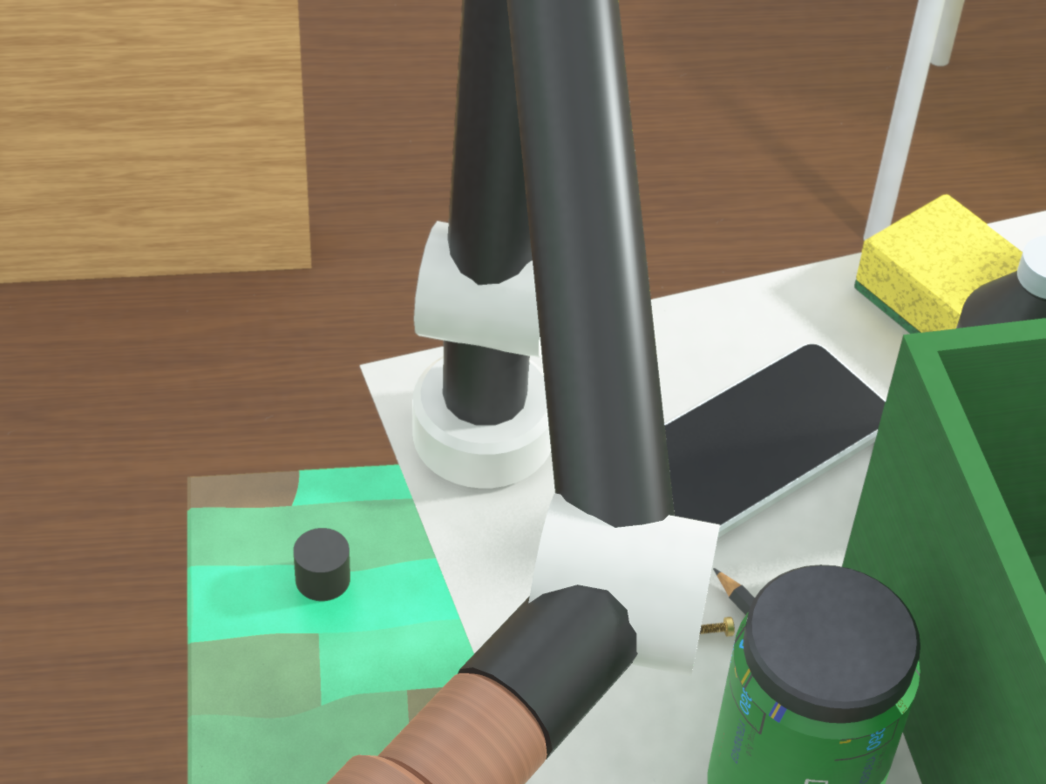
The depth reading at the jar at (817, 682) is 816 millimeters.
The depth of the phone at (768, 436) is 1060 millimeters.
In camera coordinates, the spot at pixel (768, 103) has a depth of 2672 millimeters.
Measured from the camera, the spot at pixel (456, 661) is 968 millimeters away.
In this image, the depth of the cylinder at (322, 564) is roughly 974 millimeters.
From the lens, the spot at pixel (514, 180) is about 915 millimeters away.
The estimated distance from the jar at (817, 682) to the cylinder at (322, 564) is 270 millimeters.
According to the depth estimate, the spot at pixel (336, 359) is 2335 millimeters from the camera.
